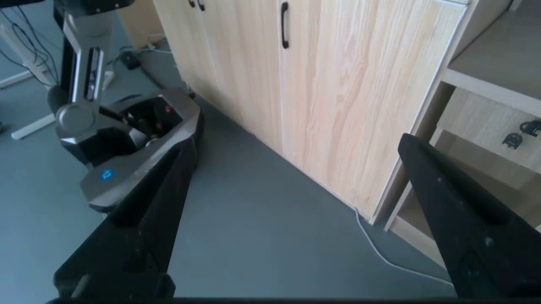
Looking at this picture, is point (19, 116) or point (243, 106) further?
point (19, 116)

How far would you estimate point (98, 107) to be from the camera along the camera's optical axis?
93.4 cm

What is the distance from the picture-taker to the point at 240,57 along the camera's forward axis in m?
0.982

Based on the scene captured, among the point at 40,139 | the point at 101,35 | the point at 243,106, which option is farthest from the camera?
the point at 40,139

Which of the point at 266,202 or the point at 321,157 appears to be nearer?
the point at 321,157

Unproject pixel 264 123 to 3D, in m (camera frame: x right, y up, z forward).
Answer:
(-0.034, 0.145, 1.134)

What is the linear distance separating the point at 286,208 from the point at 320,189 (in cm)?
15.8

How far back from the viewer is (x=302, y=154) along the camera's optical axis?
1.061 meters

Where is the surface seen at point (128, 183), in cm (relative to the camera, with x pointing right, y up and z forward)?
(-51.3, -8.6, 98.7)

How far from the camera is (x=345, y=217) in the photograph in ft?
3.467

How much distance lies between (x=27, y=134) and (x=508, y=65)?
76.43 inches

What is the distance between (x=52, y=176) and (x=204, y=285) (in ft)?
2.934

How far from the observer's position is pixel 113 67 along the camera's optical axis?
5.657ft

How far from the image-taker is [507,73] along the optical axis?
50.8 centimetres

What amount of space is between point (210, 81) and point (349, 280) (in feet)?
3.233

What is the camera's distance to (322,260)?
980 millimetres

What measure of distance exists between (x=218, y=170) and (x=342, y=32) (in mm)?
790

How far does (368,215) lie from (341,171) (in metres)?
0.204

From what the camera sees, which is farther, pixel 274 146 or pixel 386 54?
pixel 274 146

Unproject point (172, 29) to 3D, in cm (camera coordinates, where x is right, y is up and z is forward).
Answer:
(-44.3, 57.7, 122.4)

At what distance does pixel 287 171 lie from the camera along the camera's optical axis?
1.189 meters

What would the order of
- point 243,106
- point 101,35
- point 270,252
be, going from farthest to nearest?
point 243,106 > point 270,252 > point 101,35

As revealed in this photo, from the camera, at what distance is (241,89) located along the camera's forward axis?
1108mm
